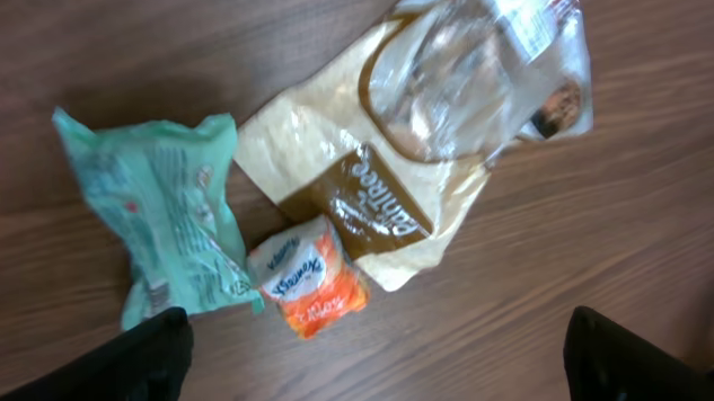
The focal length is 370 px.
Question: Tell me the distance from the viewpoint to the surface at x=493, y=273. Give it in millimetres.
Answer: 290mm

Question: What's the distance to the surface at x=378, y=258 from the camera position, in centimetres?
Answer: 24.5cm

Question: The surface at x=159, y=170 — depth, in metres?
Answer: 0.171m

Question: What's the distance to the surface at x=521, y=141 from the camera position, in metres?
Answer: 0.261m

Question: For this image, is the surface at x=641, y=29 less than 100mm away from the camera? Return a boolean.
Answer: false

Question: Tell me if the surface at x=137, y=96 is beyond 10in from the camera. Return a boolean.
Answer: false

